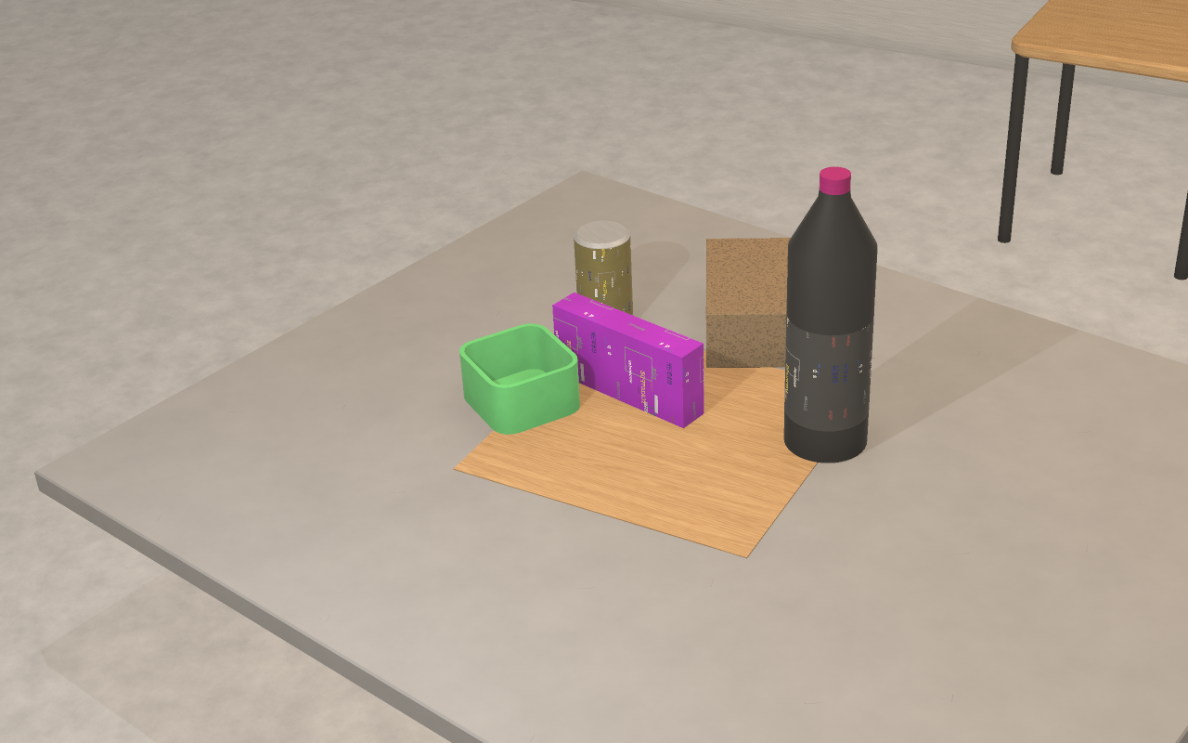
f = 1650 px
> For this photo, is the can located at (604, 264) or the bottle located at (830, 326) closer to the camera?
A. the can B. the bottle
B
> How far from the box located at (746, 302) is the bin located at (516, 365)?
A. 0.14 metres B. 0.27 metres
B
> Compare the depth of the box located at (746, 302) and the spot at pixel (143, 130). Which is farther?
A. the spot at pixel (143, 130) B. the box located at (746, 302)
A
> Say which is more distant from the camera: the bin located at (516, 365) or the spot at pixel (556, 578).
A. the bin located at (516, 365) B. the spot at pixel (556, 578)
A
